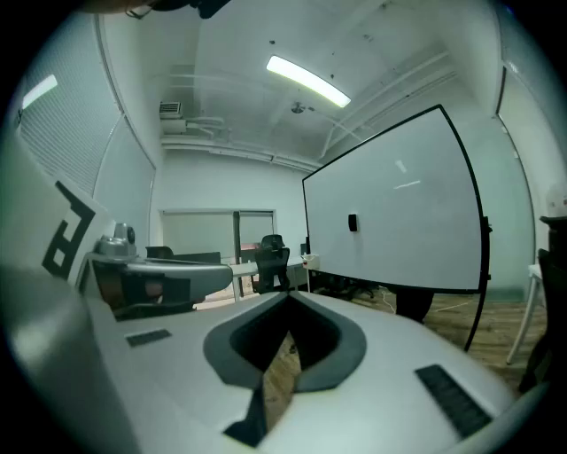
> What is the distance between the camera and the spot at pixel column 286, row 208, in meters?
3.0 m
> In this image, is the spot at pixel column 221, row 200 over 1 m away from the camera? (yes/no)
Yes
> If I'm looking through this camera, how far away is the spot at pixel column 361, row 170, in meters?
0.7 m
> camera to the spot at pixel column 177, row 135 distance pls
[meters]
1.6 m
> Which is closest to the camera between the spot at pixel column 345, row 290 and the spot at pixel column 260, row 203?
The spot at pixel column 345, row 290
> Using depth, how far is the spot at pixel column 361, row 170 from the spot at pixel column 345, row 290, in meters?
2.1 m
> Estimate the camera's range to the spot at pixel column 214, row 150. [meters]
2.0 m
